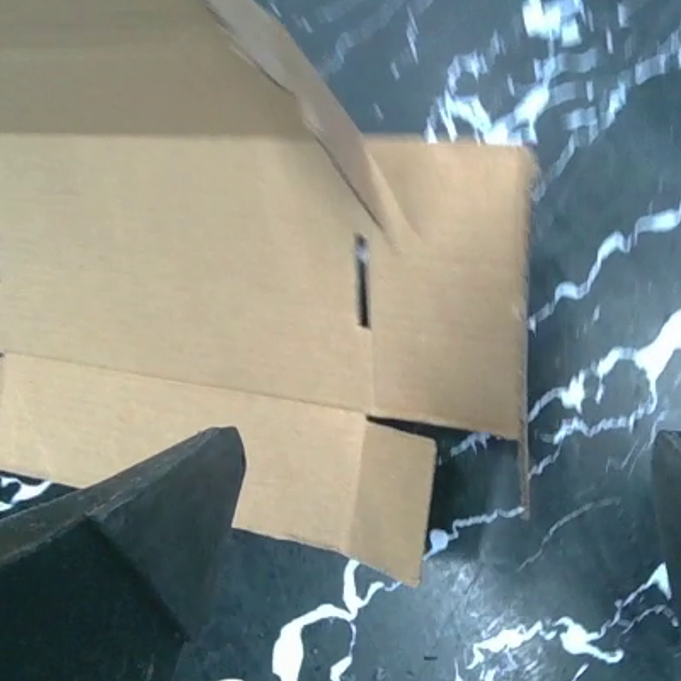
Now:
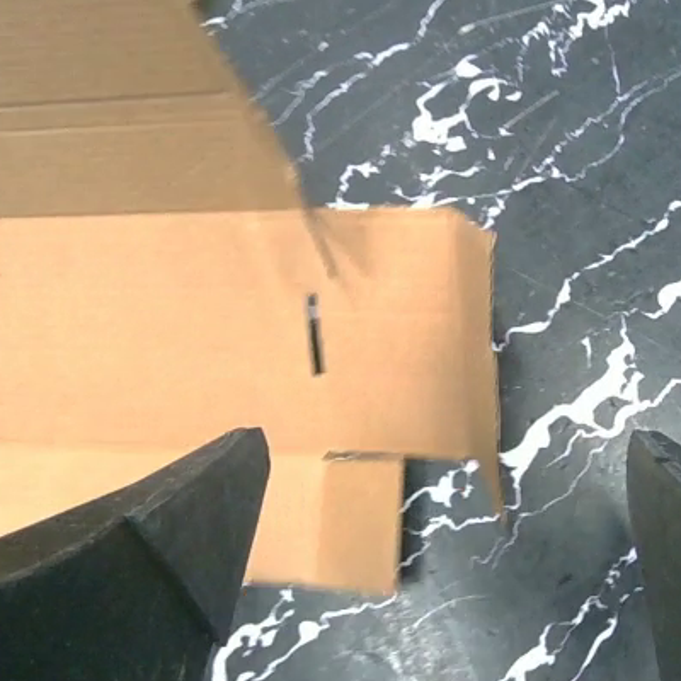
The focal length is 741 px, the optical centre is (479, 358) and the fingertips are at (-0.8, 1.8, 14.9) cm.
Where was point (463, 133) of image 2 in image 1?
[578, 24]
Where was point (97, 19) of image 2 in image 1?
out of view
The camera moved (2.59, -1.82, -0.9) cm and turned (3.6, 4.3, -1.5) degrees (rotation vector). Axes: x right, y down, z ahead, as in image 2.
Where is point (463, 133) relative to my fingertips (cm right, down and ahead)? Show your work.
Same point in image 1: (578, 24)
Lens distortion: small
With the camera's turn undone = (578, 24) rotated by (-3.6, -4.3, 1.5) degrees = (528, 83)
Shift in x = 528 - 463 = 65 px
Pixels from centre = 528 - 479 = 49 px
Depth = (focal length · move right - pixels from centre · move ahead) / shift = (741 · 2.59 - 49 · (-0.9)) / 65 = (1919.19 - (-44.1)) / 65 = 1963.29 / 65 = 30.2 cm
Right of the camera = (x - centre x) · depth / focal length = (463 - 479) · 30.2 / 741 = -0.7 cm
Down from the camera = (y - centre y) · depth / focal length = (133 - 358) · 30.2 / 741 = -9.2 cm
From the fingertips = (right, down, depth) - fingertips = (-0.7, -9.2, 30.2) - (-0.8, 1.8, 14.9) = (0.1, -11.0, 15.3) cm
Would the fingertips close on that exact spot? no
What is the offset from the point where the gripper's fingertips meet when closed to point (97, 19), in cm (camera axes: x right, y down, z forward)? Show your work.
Same point in image 1: out of view, so can't triangulate
Estimated depth ≈ 18.3 cm
Right of the camera ≈ -9.6 cm
Down from the camera ≈ -8.5 cm
From the fingertips = (right, down, depth) - fingertips = (-9.6, -8.5, 18.3) - (-0.8, 1.8, 14.9) = (-8.8, -10.3, 3.4) cm
Would the fingertips close on that exact spot? no
